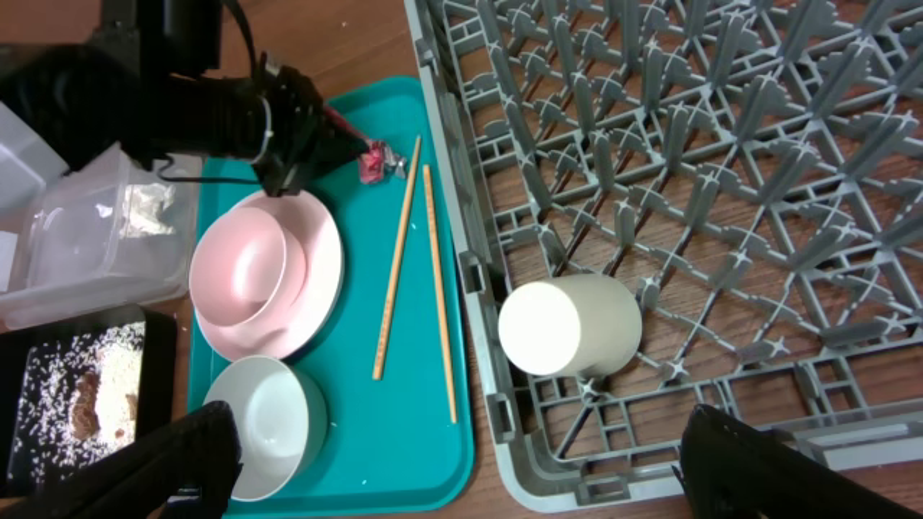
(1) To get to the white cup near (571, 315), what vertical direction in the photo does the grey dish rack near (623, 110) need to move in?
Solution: down
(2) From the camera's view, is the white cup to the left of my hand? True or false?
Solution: false
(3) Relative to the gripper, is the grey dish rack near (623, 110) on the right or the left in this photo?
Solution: right
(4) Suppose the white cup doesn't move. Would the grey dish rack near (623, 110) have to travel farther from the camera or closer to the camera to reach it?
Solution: closer
